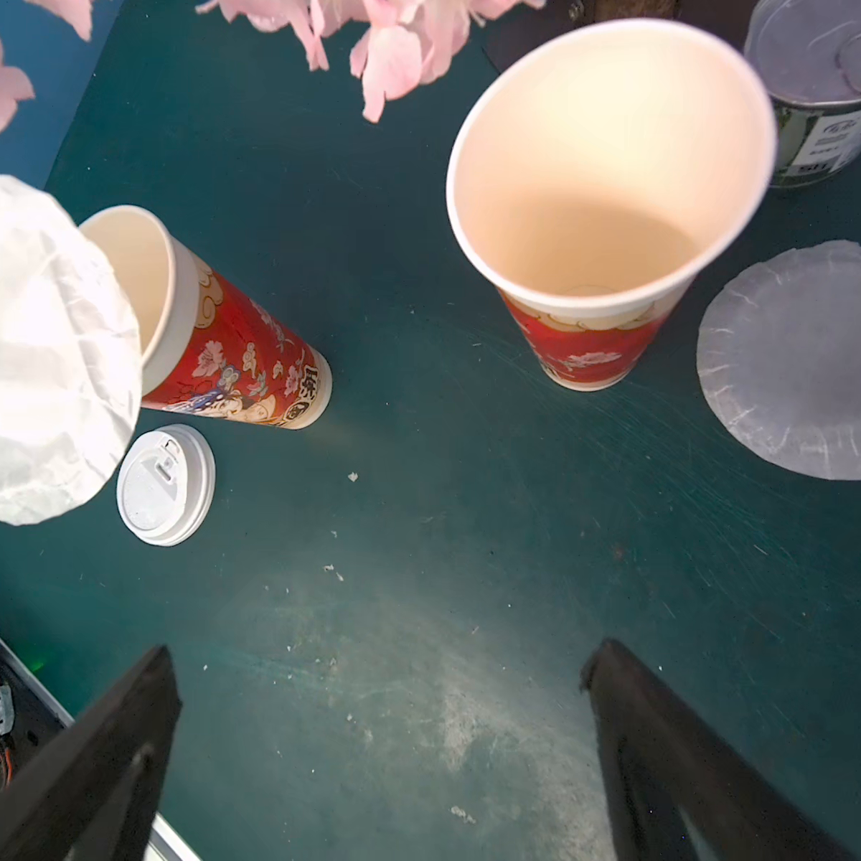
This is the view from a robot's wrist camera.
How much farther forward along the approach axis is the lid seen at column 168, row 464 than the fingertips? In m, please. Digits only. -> 0.263
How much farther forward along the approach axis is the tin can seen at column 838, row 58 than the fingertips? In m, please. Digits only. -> 0.208
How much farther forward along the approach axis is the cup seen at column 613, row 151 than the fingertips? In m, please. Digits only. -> 0.135
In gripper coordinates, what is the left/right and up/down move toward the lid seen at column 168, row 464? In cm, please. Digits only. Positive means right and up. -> (-16.2, -11.5)
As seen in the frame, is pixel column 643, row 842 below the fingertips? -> yes
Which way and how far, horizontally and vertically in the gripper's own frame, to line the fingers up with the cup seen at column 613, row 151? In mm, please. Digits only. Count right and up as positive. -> (87, 90)
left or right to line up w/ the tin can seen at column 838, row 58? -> right
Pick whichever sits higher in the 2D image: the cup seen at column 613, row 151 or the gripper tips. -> the cup seen at column 613, row 151
